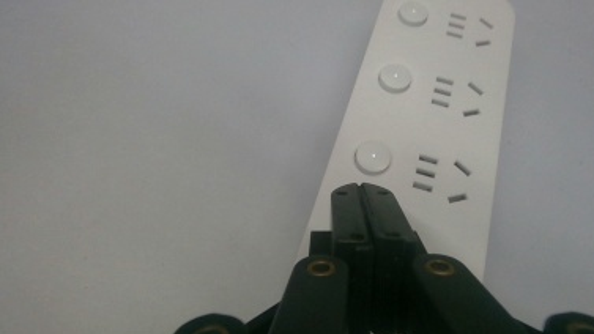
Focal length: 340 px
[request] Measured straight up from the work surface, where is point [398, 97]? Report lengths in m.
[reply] about 0.026 metres
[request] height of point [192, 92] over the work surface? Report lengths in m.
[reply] about 0.000 metres
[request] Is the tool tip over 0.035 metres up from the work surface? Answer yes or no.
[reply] yes
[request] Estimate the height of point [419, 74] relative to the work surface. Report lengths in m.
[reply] about 0.026 metres
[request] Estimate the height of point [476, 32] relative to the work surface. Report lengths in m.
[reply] about 0.028 metres
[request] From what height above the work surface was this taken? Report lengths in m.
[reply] about 0.158 metres
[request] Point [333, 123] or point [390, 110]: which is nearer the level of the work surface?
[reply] point [333, 123]
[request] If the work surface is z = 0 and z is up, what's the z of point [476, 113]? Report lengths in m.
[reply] about 0.025 metres
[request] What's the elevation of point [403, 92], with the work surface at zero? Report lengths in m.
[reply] about 0.026 metres
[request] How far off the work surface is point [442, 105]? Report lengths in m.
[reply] about 0.027 metres
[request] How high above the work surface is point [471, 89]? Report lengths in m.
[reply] about 0.027 metres
